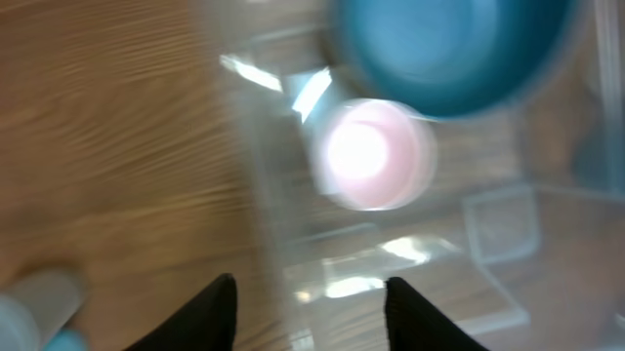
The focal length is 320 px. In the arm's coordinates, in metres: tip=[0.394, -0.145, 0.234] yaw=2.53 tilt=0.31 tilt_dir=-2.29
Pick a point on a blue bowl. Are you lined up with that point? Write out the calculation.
Blue bowl: at (445, 55)
Spot straight below the gripper: (305, 175)
Gap right in the picture ≈ 0.129 m
Gap up in the picture ≈ 0.117 m
Picture right, in the arm's axes = (cos(yaw), sin(yaw)) = (cos(2.53), sin(2.53)) = (-0.819, 0.574)
Picture up, in the arm's axes = (-sin(yaw), cos(yaw)) = (-0.574, -0.819)
Move = gap right * picture right + gap up * picture up = 0.129 * (-0.819, 0.574) + 0.117 * (-0.574, -0.819) = (-0.173, -0.022) m
Goal = tip + move = (0.394, -0.145) + (-0.173, -0.022) = (0.221, -0.167) m
Distance to move = sqrt((-0.173)^2 + (-0.022)^2) = 0.174 m
Lined up (within 0.02 m)? 0.174 >= 0.02, so no
